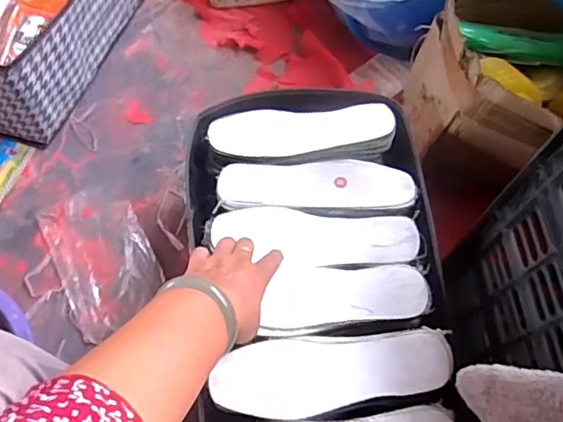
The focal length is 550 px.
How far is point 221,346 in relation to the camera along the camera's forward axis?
0.440 m

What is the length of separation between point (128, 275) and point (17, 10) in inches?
19.10

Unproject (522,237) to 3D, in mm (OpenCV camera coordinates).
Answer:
(244, 26, 550)

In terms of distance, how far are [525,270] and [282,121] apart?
1.112 feet

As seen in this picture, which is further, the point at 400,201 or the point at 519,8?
the point at 519,8

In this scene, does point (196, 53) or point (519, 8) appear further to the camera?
point (196, 53)

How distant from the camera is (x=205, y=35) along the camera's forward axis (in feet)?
3.191

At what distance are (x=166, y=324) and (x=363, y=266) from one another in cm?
27.5

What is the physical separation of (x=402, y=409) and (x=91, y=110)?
0.665 metres

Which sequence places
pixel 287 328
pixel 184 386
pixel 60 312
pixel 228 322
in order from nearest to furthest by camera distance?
pixel 184 386 < pixel 228 322 < pixel 287 328 < pixel 60 312

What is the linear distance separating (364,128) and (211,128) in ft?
0.639

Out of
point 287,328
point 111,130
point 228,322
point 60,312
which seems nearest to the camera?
point 228,322

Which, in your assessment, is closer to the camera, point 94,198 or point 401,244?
point 401,244

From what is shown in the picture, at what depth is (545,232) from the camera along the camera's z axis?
0.502 metres

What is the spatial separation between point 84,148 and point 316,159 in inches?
15.77

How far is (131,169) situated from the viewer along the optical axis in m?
0.856

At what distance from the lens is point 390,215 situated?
648mm

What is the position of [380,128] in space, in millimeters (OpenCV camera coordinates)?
(127, -107, 692)

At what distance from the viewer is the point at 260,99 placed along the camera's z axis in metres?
0.713

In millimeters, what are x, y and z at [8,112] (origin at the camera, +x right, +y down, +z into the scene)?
(-393, -143, 792)

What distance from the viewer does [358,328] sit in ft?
1.941

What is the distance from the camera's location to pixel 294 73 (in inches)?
37.05

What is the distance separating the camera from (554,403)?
28.6 cm
